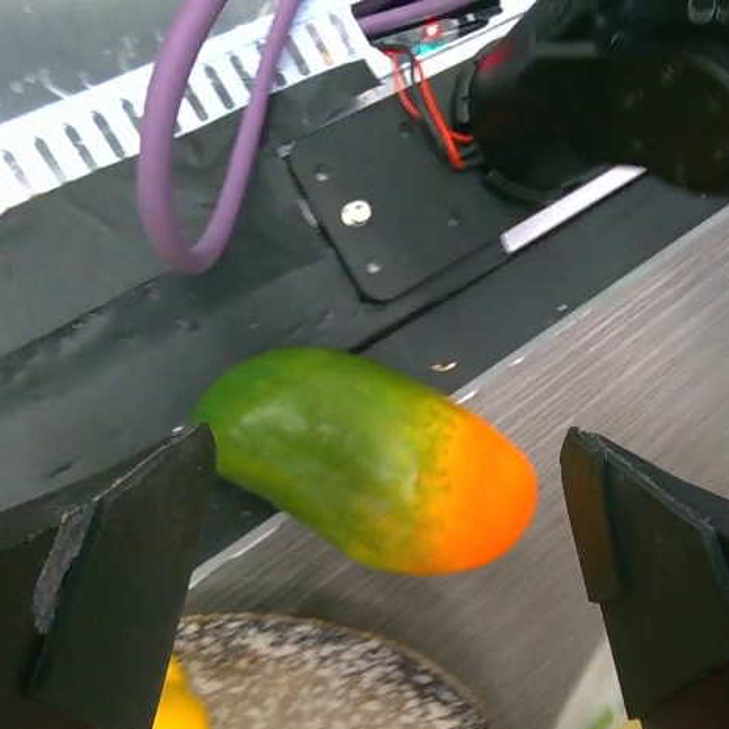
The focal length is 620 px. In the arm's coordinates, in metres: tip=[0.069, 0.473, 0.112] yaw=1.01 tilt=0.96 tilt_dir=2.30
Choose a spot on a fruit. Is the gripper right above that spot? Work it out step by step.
Fruit: at (392, 471)
Spot straight below the gripper: (338, 436)
Offset right in the picture ≈ 0.014 m
Offset up in the picture ≈ -0.010 m
Picture right, in the arm's axes = (cos(yaw), sin(yaw)) = (cos(1.01), sin(1.01)) = (0.532, 0.847)
Picture up, in the arm's axes = (-sin(yaw), cos(yaw)) = (-0.847, 0.532)
Move = offset right * picture right + offset up * picture up = 0.014 * (0.532, 0.847) + (-0.010) * (-0.847, 0.532) = (0.016, 0.007) m
Goal = tip + move = (0.069, 0.473) + (0.016, 0.007) = (0.085, 0.480) m
Length of the move = sqrt(0.016^2 + 0.007^2) = 0.017 m
Lined up (within 0.02 m)? 0.017 < 0.02, so yes
